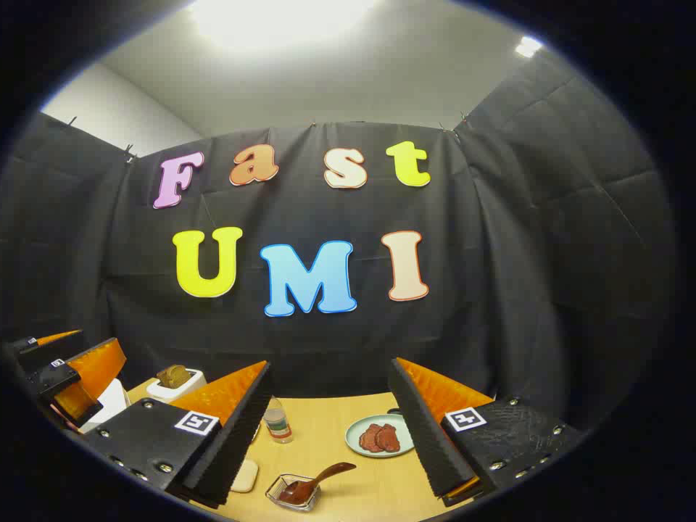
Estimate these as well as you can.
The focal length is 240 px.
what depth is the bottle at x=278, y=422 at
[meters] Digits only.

0.411

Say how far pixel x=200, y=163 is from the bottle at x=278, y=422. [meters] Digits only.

1.200

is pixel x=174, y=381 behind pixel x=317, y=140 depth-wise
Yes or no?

no

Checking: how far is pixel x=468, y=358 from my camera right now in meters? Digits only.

0.787

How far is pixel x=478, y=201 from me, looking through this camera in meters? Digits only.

0.895

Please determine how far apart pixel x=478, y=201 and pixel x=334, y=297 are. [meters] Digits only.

0.775

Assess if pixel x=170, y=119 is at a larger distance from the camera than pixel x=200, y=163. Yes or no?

yes

